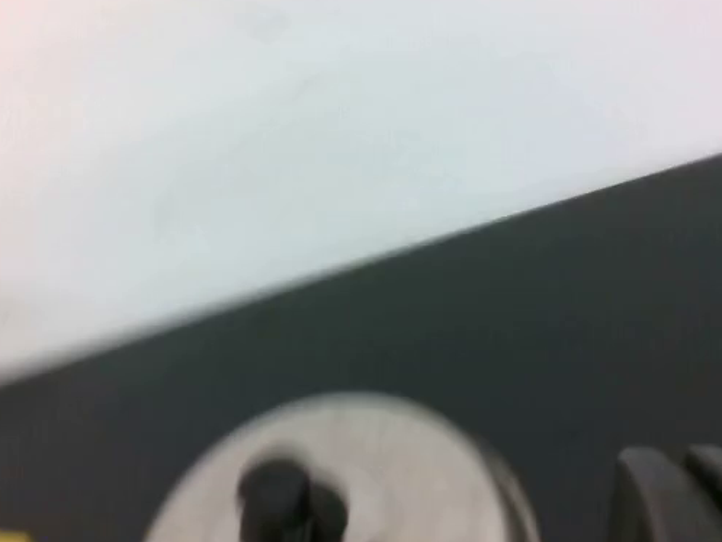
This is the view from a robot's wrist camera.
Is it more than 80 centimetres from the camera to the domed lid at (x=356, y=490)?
No

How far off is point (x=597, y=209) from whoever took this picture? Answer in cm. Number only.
62.9

